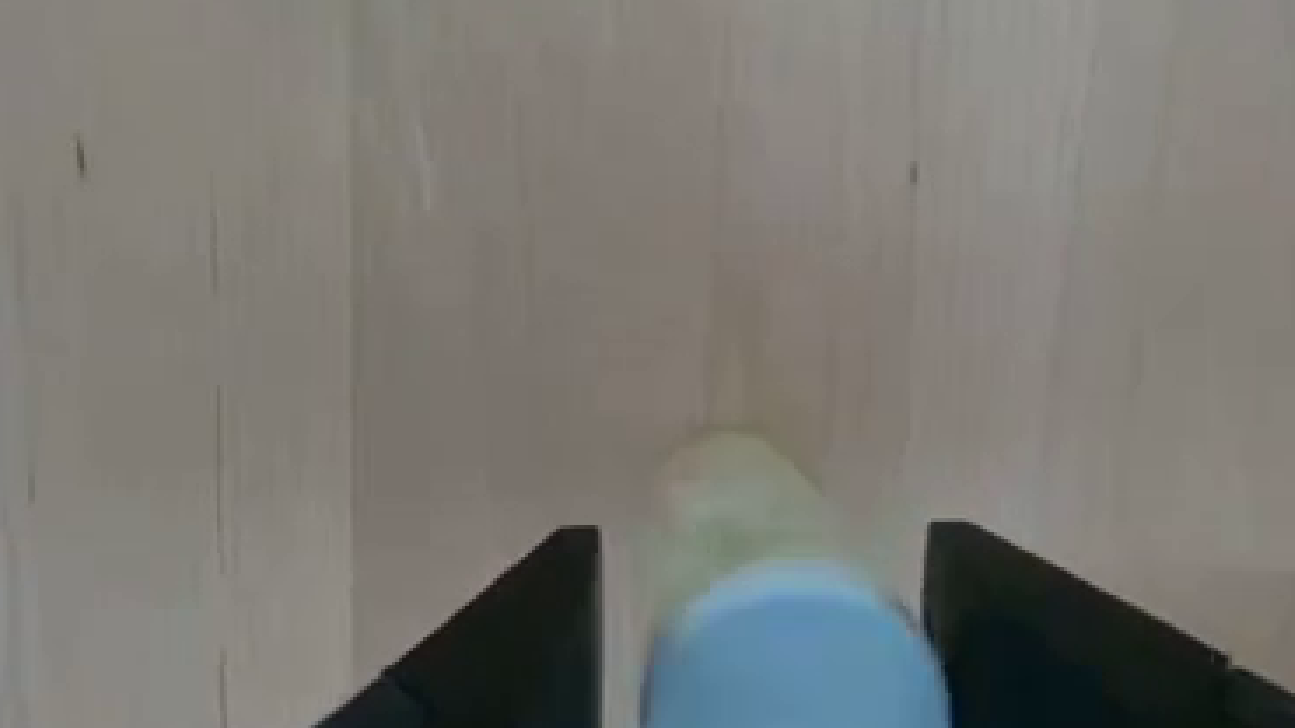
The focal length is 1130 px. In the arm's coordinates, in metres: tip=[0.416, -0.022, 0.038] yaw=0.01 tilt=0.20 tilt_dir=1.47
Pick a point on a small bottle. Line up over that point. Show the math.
Small bottle: at (789, 698)
Going straight down, the gripper lands at: (761, 576)
Offset right in the picture ≈ 0.000 m
Offset up in the picture ≈ -0.003 m
Picture right, in the arm's axes = (cos(yaw), sin(yaw)) = (cos(0.01), sin(0.01)) = (1.000, 0.010)
Picture up, in the arm's axes = (-sin(yaw), cos(yaw)) = (-0.010, 1.000)
Move = offset right × picture right + offset up × picture up = 0.000 × (1.000, 0.010) + (-0.003) × (-0.010, 1.000) = (0.000, -0.003) m
Goal = tip + move = (0.416, -0.022) + (0.000, -0.003) = (0.416, -0.025) m
Length of the move = √(0.000² + (-0.003)²) = 0.003 m
Lined up already (within 0.02 m)? 0.003 < 0.02, so yes
